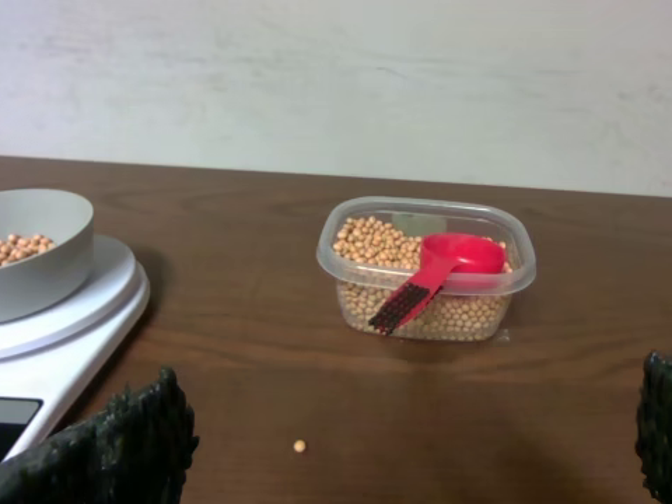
jaw tip to the bowl at (7, 291) distance (centimetres): 29.1
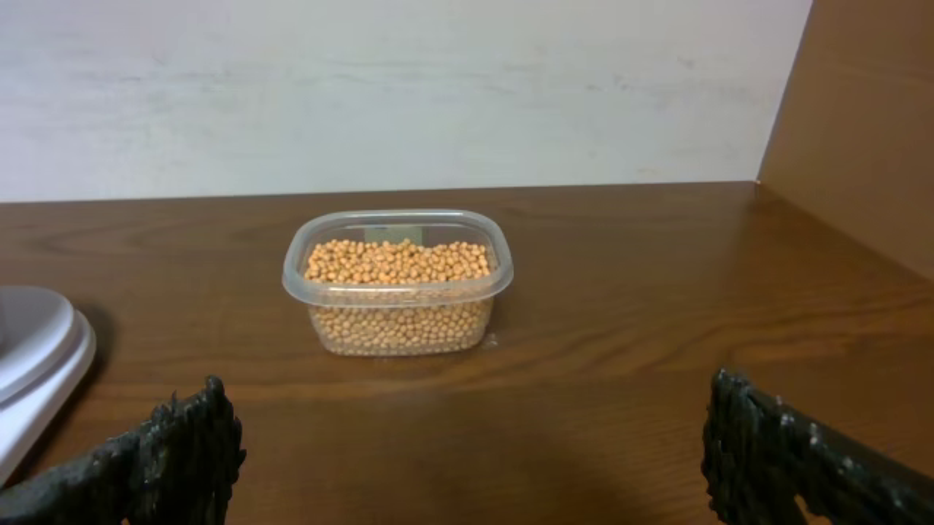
jaw tip to the white scale at (47, 333) distance (centimetres): 34.7
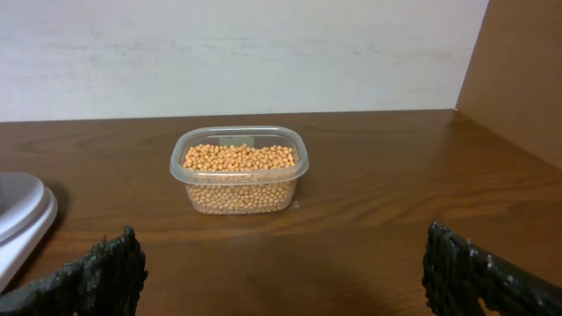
jaw tip to the white scale at (28, 201) distance (centimetres): 34.5
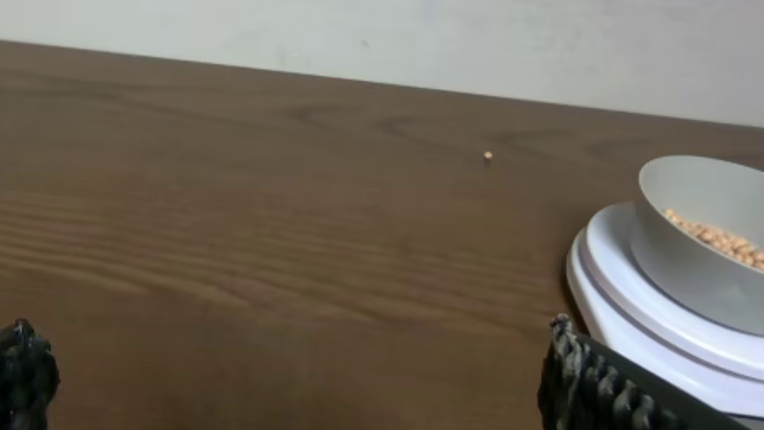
jaw tip to the bowl at (724, 194) distance (centimetres): 36.5
